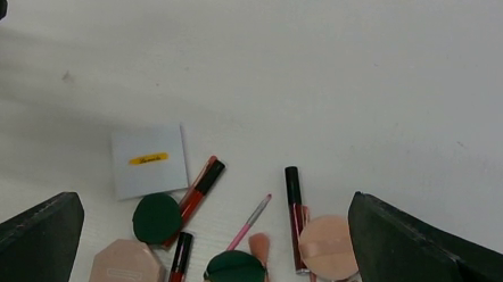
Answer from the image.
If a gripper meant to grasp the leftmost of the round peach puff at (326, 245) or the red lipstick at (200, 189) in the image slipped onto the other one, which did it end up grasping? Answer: the round peach puff
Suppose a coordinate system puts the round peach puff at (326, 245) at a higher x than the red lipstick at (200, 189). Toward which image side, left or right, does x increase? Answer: right
